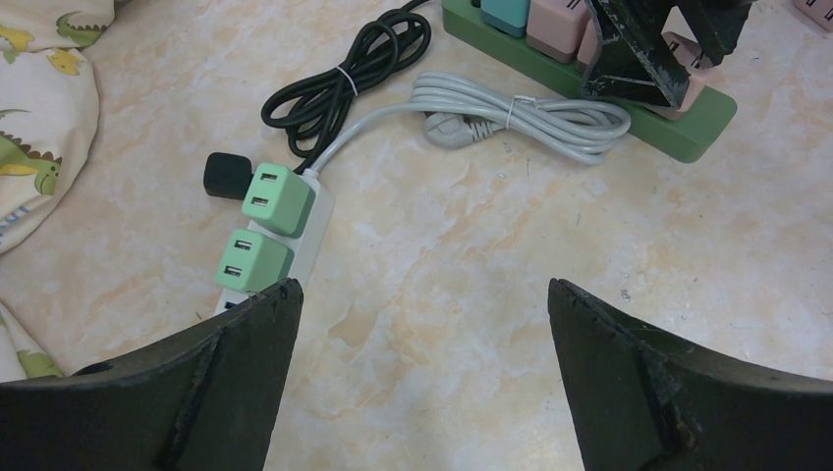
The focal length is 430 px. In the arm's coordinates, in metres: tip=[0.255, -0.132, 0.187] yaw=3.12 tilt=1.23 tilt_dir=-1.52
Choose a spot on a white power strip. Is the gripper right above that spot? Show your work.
White power strip: pixel (305, 245)
Where the gripper would land: (469, 343)
Gap right in the picture ≈ -0.121 m
Gap up in the picture ≈ 0.072 m
Picture right, in the arm's axes = (cos(yaw), sin(yaw)) = (cos(3.12), sin(3.12)) = (-1.000, 0.022)
Picture up, in the arm's axes = (-sin(yaw), cos(yaw)) = (-0.022, -1.000)
Move = gap right * picture right + gap up * picture up = -0.121 * (-1.000, 0.022) + 0.072 * (-0.022, -1.000) = (0.119, -0.075) m
New position = tip + move = (0.255, -0.132) + (0.119, -0.075) = (0.374, -0.207) m
Length of the move = sqrt(0.119^2 + (-0.075)^2) = 0.141 m
Lined up (within 0.02 m)? 0.141 >= 0.02, so no
